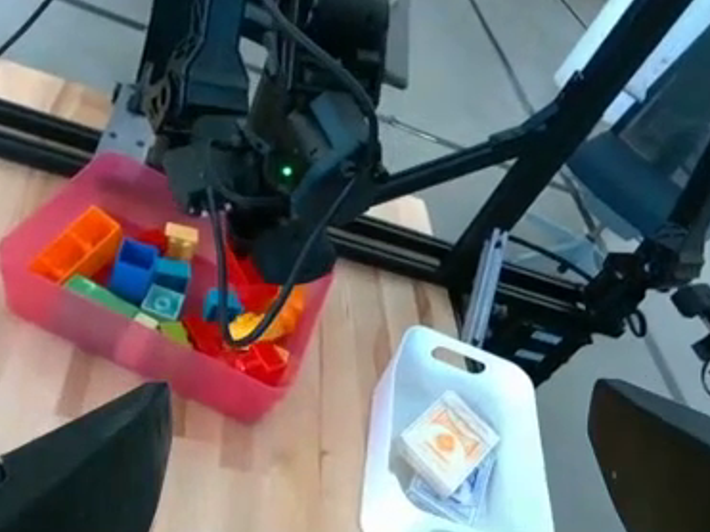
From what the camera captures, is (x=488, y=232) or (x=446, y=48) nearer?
(x=488, y=232)

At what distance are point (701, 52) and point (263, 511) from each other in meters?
2.471

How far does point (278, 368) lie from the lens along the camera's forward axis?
1.647 ft

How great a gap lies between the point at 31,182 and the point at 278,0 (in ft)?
1.140

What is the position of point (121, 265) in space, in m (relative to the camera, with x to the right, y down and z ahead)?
(-0.198, -0.001, 0.518)

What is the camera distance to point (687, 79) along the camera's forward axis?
2.363 metres

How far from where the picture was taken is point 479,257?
756 mm

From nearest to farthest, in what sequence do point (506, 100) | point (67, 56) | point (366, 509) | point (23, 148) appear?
point (366, 509) < point (23, 148) < point (67, 56) < point (506, 100)

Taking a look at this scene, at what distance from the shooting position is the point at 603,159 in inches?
93.26

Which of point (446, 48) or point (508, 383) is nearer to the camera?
point (508, 383)

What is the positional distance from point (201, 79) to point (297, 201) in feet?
0.709

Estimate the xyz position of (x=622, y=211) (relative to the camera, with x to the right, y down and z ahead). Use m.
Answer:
(0.974, -0.196, 2.303)

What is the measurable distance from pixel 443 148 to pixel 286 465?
2.605 metres

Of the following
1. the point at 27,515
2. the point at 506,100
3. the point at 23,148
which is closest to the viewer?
the point at 27,515

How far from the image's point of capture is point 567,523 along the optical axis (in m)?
1.690

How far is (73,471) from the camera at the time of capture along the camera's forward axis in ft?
0.231

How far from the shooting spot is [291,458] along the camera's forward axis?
52.0 cm

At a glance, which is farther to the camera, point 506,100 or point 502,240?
point 506,100

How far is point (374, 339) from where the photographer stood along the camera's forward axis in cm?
67.0

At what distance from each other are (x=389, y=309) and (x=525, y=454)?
0.235m

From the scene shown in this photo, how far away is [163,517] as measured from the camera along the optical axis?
437 mm

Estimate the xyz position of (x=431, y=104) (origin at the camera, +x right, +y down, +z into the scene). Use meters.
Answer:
(0.391, -0.831, 3.261)

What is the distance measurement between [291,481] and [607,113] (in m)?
2.396
